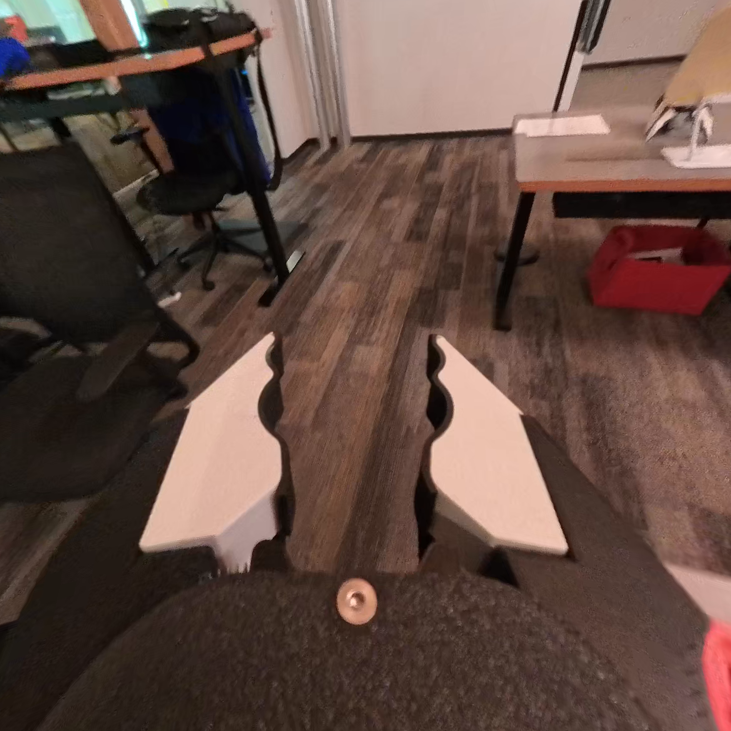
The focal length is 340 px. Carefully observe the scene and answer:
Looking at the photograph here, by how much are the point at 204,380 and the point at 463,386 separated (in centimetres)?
169.4

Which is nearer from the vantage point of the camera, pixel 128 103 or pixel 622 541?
pixel 622 541

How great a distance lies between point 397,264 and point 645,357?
131.4 cm

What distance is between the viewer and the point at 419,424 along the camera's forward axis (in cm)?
131.7

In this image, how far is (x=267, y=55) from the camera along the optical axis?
9.986 feet

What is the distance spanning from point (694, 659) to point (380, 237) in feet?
8.11

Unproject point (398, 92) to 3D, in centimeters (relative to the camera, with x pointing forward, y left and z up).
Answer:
(339.9, -32.8, 273.8)

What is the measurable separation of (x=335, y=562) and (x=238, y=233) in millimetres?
2062

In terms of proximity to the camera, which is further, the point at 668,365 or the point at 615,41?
the point at 615,41

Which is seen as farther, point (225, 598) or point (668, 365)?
point (668, 365)

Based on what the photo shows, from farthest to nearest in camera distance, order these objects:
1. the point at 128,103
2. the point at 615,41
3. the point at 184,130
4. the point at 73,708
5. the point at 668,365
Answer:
the point at 615,41 > the point at 184,130 > the point at 668,365 > the point at 128,103 > the point at 73,708

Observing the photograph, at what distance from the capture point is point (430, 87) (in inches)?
130.46

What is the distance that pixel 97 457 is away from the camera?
0.81m

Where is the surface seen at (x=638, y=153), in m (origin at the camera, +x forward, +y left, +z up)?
(1.104, -0.879, 0.683)

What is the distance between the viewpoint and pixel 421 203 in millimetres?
2638

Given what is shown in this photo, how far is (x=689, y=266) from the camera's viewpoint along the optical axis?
1388mm

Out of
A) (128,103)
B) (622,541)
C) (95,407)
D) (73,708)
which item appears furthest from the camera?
(128,103)

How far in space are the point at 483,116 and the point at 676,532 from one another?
384.7cm

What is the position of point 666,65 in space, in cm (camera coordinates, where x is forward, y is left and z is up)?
(463.5, -406.1, 404.4)

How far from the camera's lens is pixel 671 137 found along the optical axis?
1.16 m

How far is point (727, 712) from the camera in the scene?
7.22 inches

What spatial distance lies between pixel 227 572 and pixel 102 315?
121.0 centimetres

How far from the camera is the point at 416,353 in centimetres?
156.8
